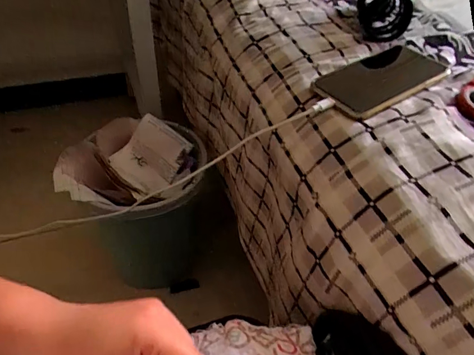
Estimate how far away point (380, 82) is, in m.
0.393
